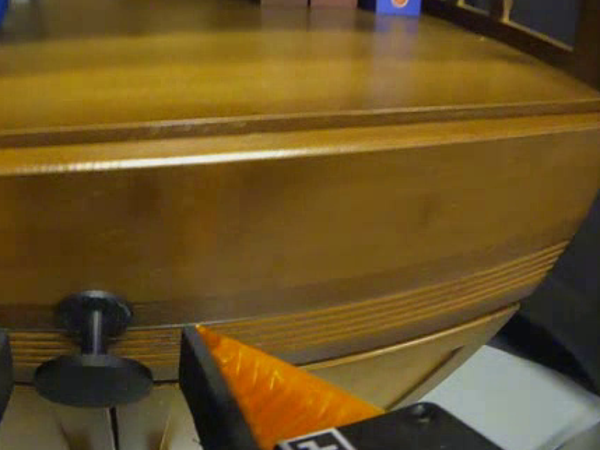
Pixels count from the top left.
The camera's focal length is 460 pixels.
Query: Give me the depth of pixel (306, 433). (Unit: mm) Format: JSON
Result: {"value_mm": 92}
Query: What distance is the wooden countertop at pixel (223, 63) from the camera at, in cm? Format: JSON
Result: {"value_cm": 17.0}
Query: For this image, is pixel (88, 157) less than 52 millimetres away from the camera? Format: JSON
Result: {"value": false}
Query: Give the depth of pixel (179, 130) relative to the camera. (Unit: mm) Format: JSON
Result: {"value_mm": 122}
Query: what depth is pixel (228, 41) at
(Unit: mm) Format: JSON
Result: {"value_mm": 197}
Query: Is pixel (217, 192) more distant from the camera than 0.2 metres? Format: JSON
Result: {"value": false}
